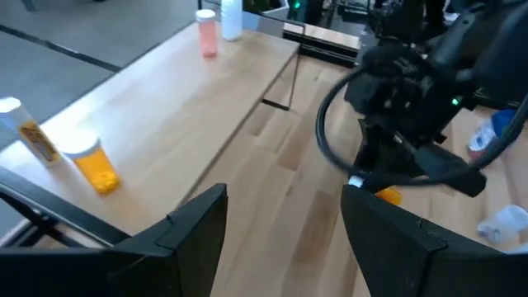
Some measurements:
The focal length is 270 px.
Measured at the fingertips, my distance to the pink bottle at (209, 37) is 35 cm.
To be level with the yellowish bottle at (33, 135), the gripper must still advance 13 cm.
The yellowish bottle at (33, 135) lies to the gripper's left.
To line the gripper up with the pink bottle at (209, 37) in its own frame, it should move 9 cm to the left and 8 cm up.
